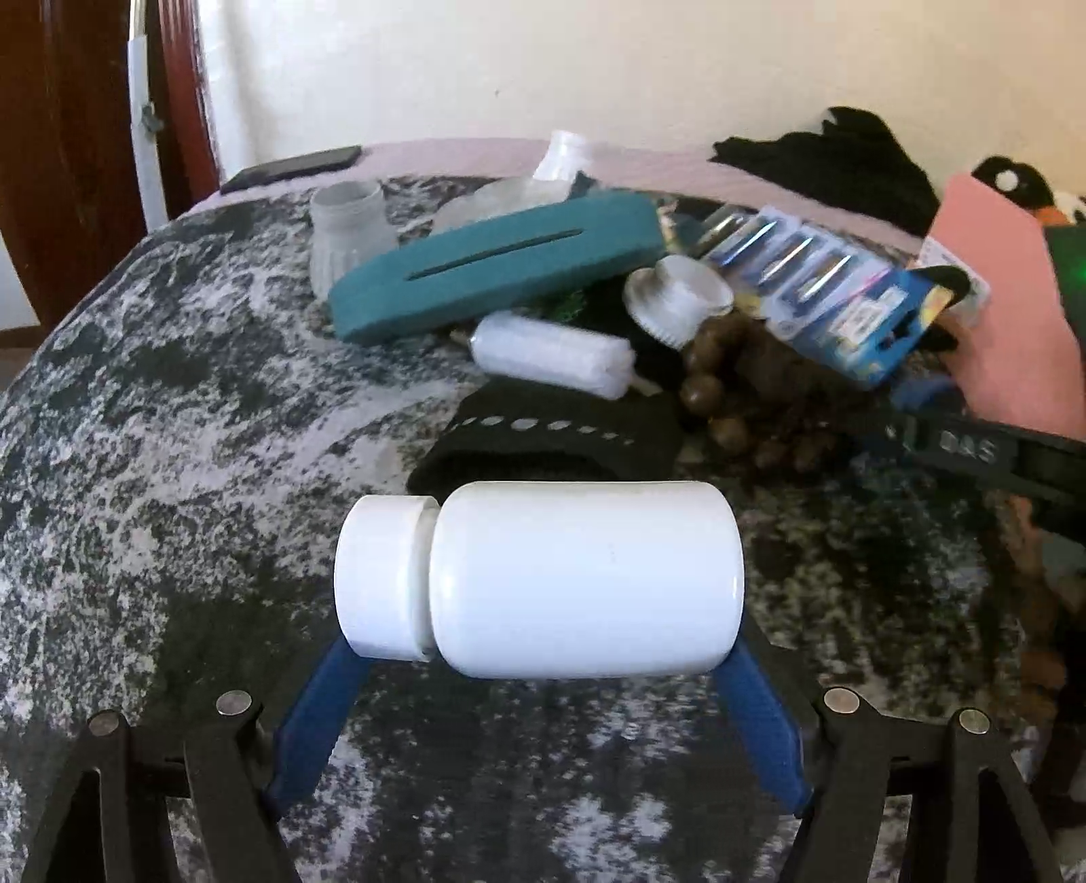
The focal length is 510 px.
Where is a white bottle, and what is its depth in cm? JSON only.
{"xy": [518, 577], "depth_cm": 7.9}
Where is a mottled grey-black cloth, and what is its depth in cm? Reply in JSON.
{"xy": [194, 437], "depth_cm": 19.6}
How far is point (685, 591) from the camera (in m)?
0.08
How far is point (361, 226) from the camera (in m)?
0.24
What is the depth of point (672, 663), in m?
0.08
